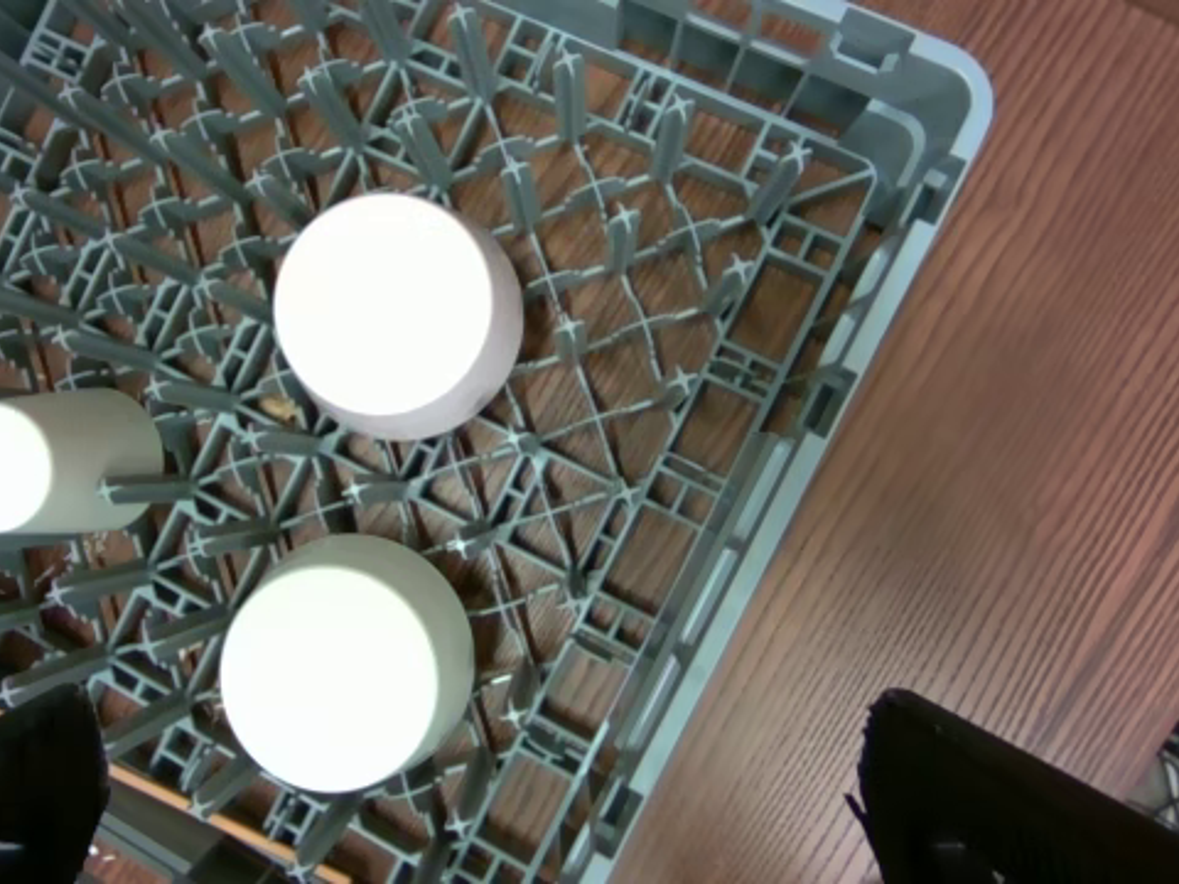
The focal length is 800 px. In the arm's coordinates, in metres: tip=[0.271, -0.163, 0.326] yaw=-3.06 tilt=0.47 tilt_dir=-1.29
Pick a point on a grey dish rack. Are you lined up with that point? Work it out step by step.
Grey dish rack: pixel (708, 155)
Where the gripper would land: (544, 522)
Offset right in the image ~ 0.086 m
Offset up in the image ~ 0.194 m
Image right, in the arm's axes = (cos(yaw), sin(yaw)) = (cos(-3.06), sin(-3.06)) = (-0.997, -0.082)
Image up, in the arm's axes = (-sin(yaw), cos(yaw)) = (0.082, -0.997)
Move = offset right * image right + offset up * image up = 0.086 * (-0.997, -0.082) + 0.194 * (0.082, -0.997) = (-0.070, -0.200) m
Goal = tip + move = (0.271, -0.163) + (-0.070, -0.200) = (0.201, -0.363) m
Length of the move = sqrt((-0.070)**2 + (-0.200)**2) = 0.212 m
Lined up (within 0.02 m)? 0.212 >= 0.02, so no
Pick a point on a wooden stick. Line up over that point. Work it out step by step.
Wooden stick: pixel (128, 777)
Where the gripper would land: (544, 522)
Offset right in the image ~ -0.218 m
Offset up in the image ~ -0.136 m
Image right, in the arm's axes = (cos(yaw), sin(yaw)) = (cos(-3.06), sin(-3.06)) = (-0.997, -0.082)
Image up, in the arm's axes = (-sin(yaw), cos(yaw)) = (0.082, -0.997)
Move = offset right * image right + offset up * image up = -0.218 * (-0.997, -0.082) + (-0.136) * (0.082, -0.997) = (0.206, 0.153) m
Goal = tip + move = (0.271, -0.163) + (0.206, 0.153) = (0.477, -0.010) m
Length of the move = sqrt(0.206**2 + 0.153**2) = 0.257 m
Already lined up (within 0.02 m)? 0.257 >= 0.02, so no
